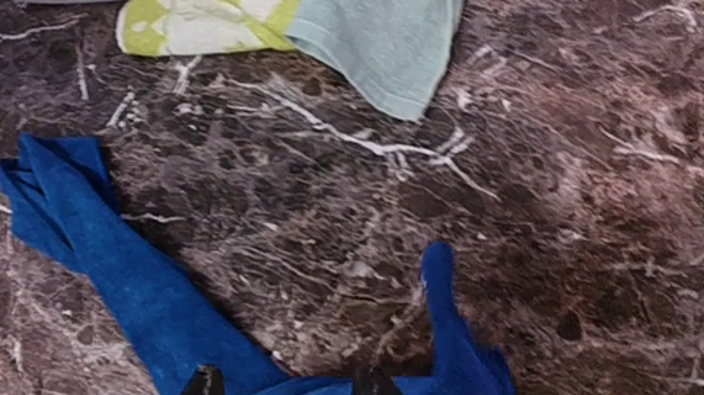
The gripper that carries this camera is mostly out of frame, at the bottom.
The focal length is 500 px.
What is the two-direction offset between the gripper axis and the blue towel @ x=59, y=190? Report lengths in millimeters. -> 187 millimeters left, then 117 millimeters down.
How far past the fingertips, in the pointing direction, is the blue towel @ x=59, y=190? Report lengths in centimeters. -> About 25.6 centimeters.
